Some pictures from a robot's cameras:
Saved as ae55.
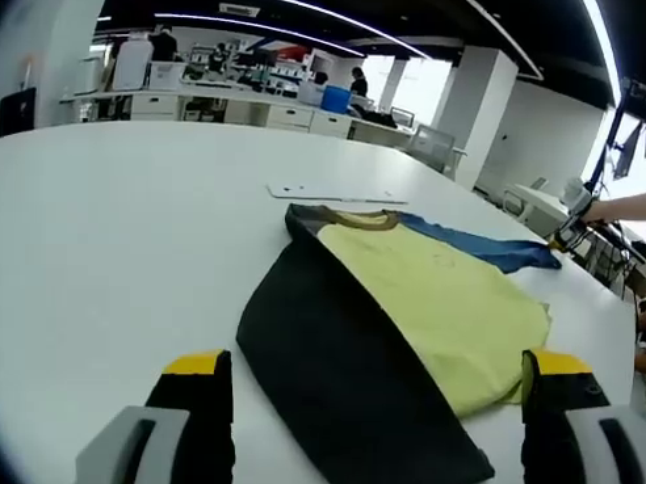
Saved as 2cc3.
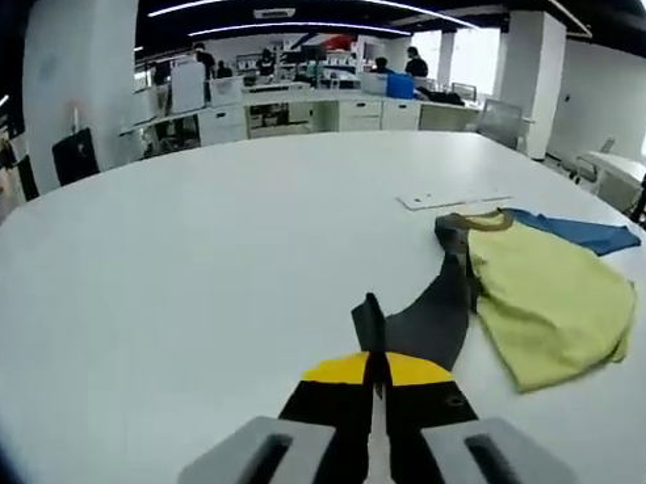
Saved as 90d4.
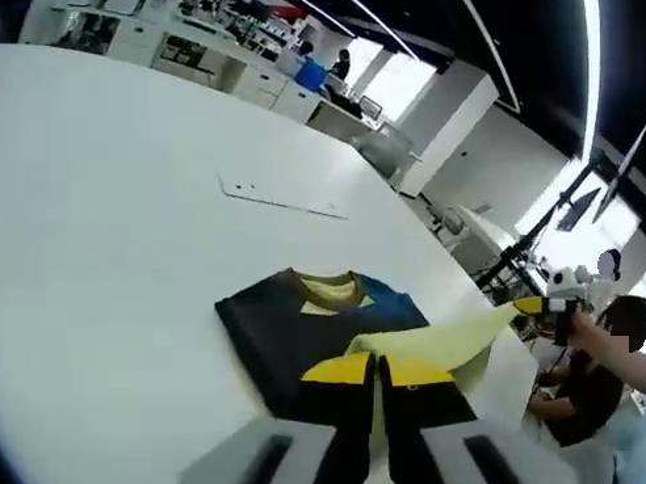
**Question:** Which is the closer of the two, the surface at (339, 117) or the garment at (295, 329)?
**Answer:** the garment at (295, 329)

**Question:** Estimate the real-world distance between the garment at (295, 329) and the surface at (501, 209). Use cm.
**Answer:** 505.4cm

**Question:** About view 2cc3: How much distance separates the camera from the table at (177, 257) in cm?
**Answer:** 37.7cm

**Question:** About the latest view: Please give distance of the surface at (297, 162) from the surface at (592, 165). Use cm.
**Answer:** 109.7cm

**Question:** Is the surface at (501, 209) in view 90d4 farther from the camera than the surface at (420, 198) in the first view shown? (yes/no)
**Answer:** yes

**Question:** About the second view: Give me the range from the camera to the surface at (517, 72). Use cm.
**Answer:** 293.7cm

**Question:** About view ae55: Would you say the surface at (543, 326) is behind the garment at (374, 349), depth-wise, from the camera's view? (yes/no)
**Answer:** yes

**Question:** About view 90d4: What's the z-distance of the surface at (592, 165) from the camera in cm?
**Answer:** 65.4cm

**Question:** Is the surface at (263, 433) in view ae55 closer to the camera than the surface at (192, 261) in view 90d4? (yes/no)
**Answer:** yes

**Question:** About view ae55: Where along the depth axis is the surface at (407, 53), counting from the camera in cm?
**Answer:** 506.7cm

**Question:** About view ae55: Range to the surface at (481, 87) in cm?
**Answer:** 334.3cm

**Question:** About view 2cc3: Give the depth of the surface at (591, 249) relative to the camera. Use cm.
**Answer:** 34.3cm

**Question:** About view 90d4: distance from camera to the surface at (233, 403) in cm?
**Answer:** 20.0cm

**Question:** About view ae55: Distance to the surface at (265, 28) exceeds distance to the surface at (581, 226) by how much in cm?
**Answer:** 466.9cm

